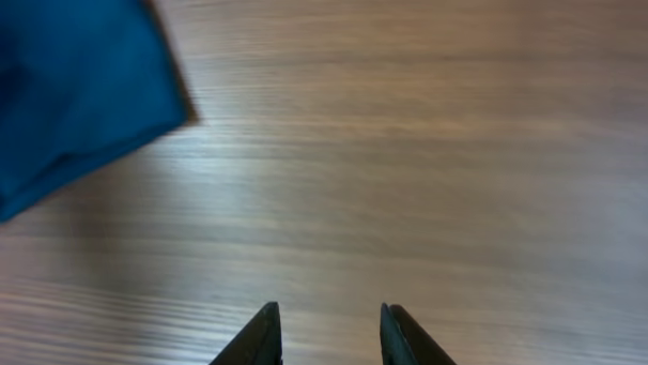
In the image, to point at the blue cloth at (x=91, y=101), up or down for the end effector?
The gripper should go up.
What's the along-axis gap between the gripper tips and the blue cloth, in cm? A rough figure will do.
Around 21 cm forward.
The blue cloth is on the left or the right of the end effector?
For the blue cloth, it's left.
